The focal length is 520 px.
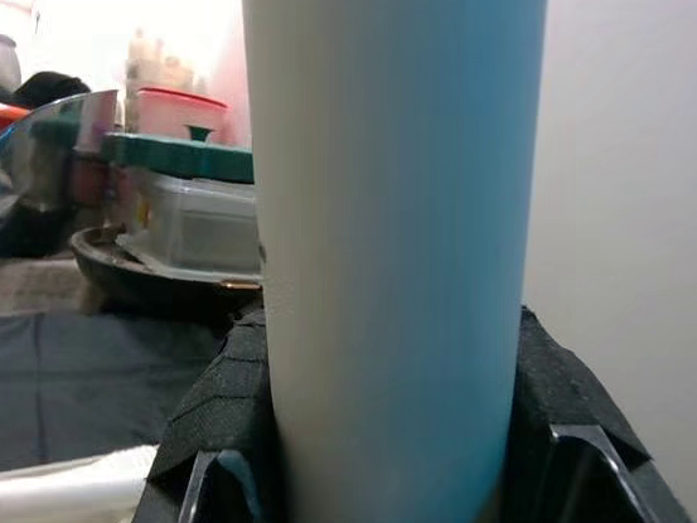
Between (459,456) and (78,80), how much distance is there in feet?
3.984

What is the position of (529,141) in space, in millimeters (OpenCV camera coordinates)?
(21, -14, 58)

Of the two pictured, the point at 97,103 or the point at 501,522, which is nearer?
the point at 501,522

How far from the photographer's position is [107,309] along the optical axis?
84.4 cm

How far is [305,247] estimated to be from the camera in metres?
0.057

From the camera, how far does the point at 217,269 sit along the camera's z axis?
2.660ft

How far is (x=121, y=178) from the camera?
0.937 metres

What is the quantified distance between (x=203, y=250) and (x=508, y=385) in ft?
2.517

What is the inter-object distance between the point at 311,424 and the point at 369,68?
0.135 feet

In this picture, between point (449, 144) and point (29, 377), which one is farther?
point (29, 377)

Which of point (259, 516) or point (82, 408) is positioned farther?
point (82, 408)

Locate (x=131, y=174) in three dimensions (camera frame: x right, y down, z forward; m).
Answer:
(-0.372, -0.149, 0.870)

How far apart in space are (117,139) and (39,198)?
0.260 metres

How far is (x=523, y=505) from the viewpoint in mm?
64

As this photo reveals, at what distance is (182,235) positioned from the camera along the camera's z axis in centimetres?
76.3

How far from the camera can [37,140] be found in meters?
0.916

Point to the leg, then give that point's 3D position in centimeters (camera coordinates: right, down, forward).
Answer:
[391, 243], at (0.4, -0.2, 5.4)

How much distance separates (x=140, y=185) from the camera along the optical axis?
0.843m
